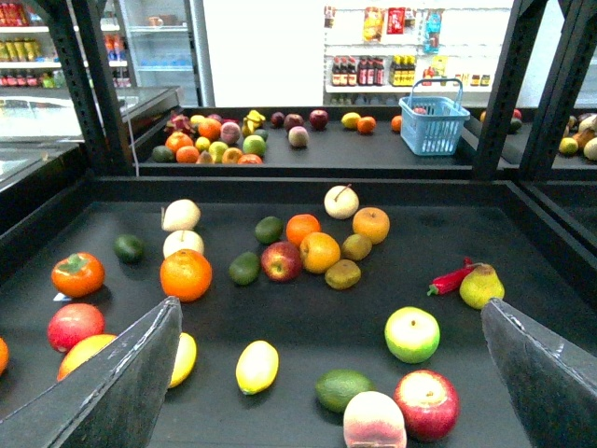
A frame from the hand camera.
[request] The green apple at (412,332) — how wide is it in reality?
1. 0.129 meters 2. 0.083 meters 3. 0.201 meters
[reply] 2. 0.083 meters
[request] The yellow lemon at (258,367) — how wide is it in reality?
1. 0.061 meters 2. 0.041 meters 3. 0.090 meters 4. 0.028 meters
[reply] 1. 0.061 meters
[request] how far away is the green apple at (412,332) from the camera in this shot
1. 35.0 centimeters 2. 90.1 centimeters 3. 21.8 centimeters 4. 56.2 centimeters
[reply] 4. 56.2 centimeters
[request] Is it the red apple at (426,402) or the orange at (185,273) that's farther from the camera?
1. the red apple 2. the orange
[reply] 2. the orange
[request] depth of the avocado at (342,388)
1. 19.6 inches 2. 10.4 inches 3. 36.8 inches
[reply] 1. 19.6 inches
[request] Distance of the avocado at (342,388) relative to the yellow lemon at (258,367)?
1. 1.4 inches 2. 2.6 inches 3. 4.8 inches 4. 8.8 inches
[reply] 3. 4.8 inches
